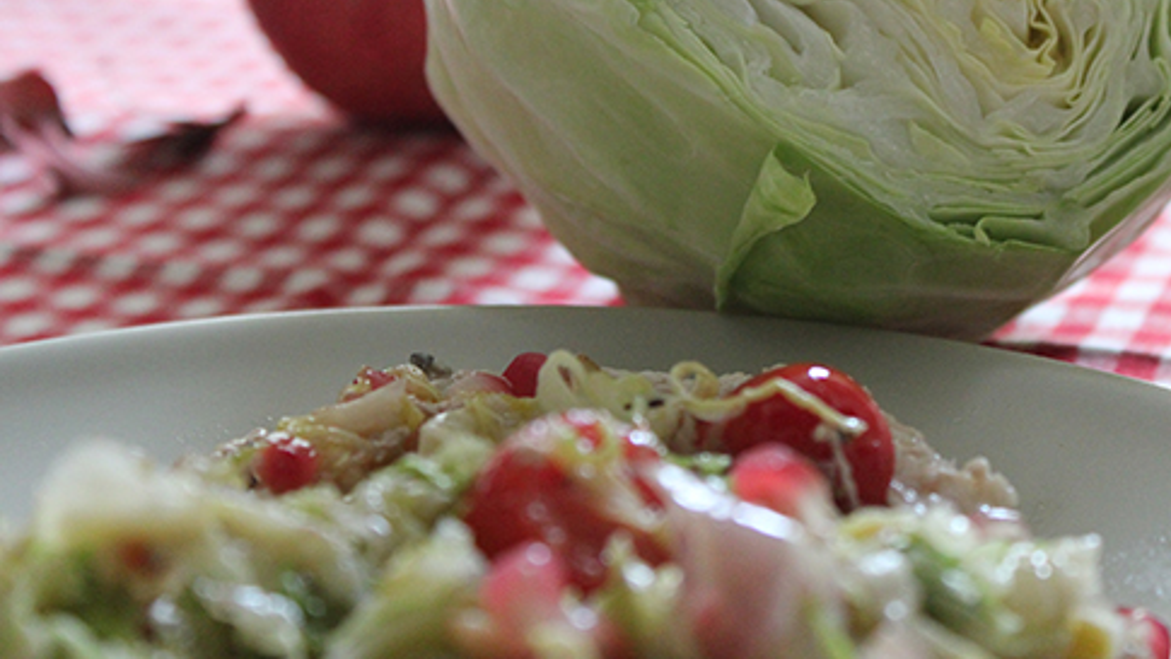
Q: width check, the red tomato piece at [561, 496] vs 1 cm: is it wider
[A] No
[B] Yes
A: [B] Yes
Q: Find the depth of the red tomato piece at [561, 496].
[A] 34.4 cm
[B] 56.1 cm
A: [A] 34.4 cm
